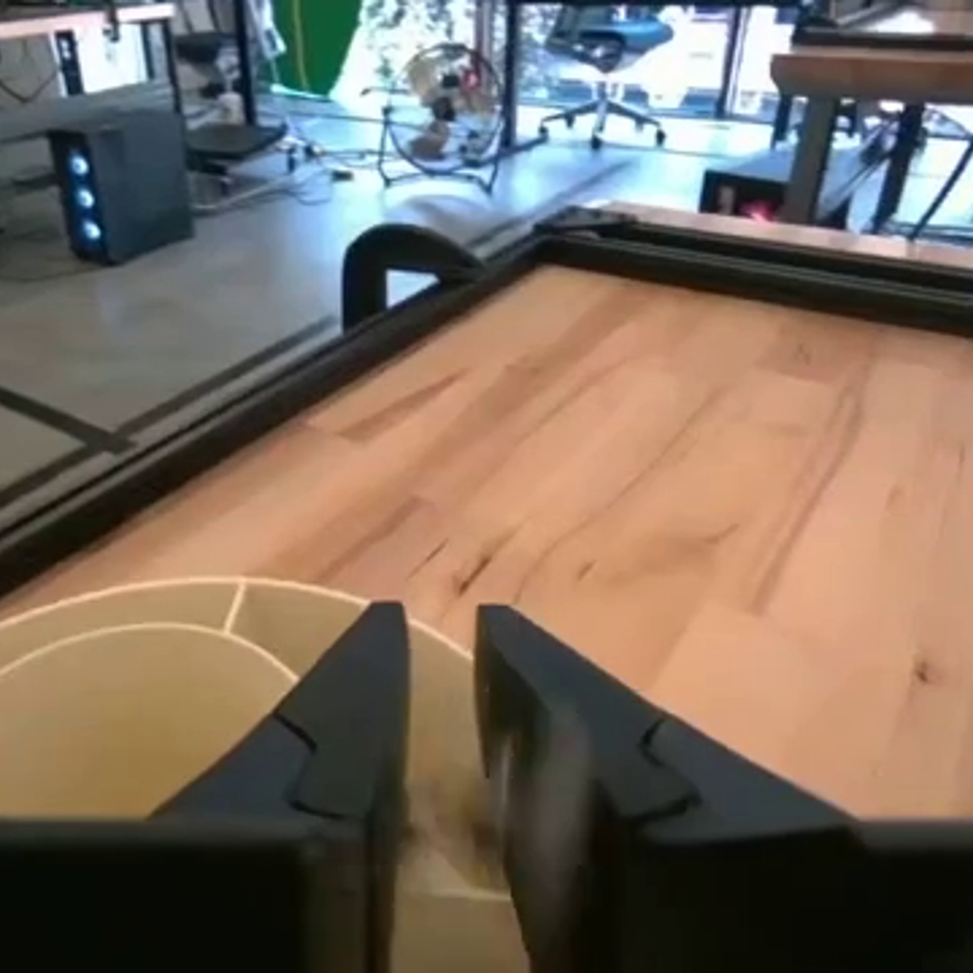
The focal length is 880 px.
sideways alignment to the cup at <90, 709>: left: 0.056 metres
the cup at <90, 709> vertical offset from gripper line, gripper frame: down: 0.029 metres
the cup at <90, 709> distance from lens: 0.147 metres
